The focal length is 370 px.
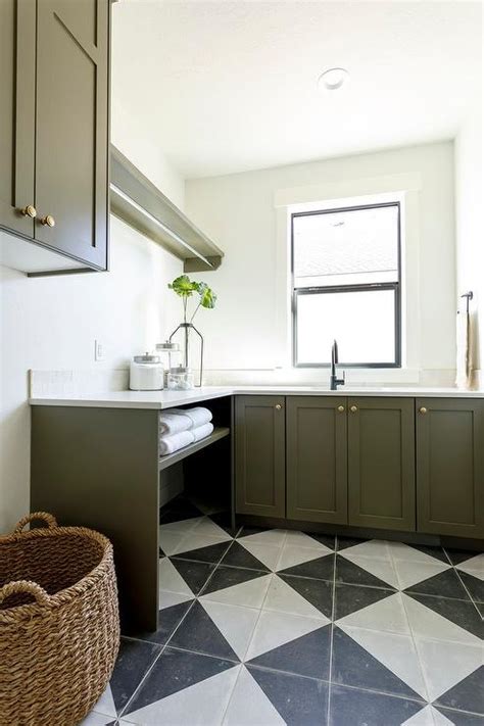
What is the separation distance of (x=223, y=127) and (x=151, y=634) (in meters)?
2.82

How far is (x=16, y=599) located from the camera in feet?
4.16

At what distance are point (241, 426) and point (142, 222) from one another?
1431 millimetres

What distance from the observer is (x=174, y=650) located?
1296mm

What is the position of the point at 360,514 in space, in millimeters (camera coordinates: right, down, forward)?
(691, 878, 2156)

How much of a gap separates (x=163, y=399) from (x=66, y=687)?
0.88 meters

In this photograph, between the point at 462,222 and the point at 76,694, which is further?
the point at 462,222

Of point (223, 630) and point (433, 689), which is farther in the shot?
point (223, 630)

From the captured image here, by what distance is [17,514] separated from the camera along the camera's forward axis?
4.81 feet

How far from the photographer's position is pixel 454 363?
8.60 ft

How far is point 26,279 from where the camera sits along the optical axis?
150cm

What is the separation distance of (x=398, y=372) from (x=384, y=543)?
1172 mm

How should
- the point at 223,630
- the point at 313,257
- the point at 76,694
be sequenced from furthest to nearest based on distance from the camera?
the point at 313,257
the point at 223,630
the point at 76,694

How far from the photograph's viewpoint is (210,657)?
1.27 meters

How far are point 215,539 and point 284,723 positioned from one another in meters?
1.20

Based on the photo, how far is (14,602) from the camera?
1265mm

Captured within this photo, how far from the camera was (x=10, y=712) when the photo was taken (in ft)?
3.05

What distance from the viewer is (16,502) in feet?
4.80

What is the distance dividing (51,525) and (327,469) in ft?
4.86

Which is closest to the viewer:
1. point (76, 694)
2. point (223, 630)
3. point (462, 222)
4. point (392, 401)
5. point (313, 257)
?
point (76, 694)

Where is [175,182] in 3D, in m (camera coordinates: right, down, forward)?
(-0.54, -1.46, 3.00)

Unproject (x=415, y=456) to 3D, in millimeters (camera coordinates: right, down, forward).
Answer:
(977, 530, 2094)

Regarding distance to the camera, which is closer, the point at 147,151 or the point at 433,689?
the point at 433,689
